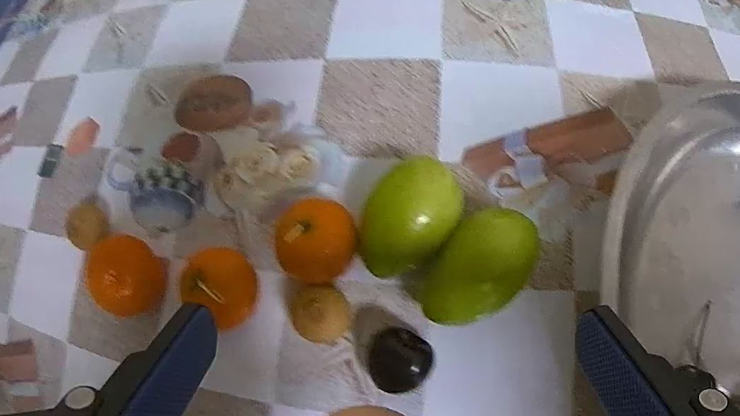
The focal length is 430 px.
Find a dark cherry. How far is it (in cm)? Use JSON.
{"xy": [398, 361], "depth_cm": 15.9}
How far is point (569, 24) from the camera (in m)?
0.245
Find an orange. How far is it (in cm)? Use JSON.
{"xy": [316, 234], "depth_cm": 17.4}
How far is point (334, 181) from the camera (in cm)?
21.4
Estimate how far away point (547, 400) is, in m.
0.164
